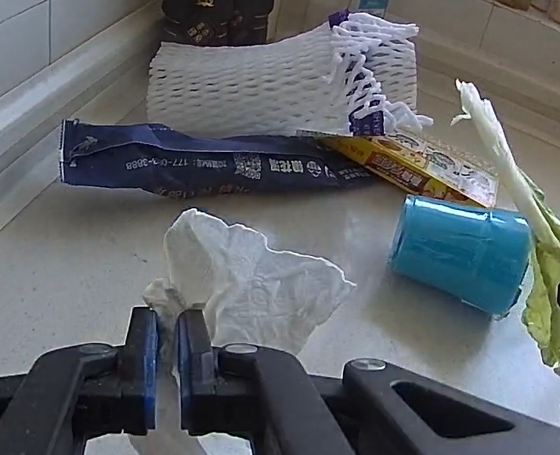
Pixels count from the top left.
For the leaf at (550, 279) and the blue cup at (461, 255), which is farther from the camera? The blue cup is the more distant one.
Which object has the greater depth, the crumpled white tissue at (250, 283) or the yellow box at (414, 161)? It's the yellow box.
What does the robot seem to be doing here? It seems to be picking up scattered litter from the countertop.
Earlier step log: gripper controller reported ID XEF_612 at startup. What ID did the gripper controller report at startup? XEF_612
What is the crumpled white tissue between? It is between the two black gripper jaws.
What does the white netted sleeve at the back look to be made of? It looks like soft plastic foam.
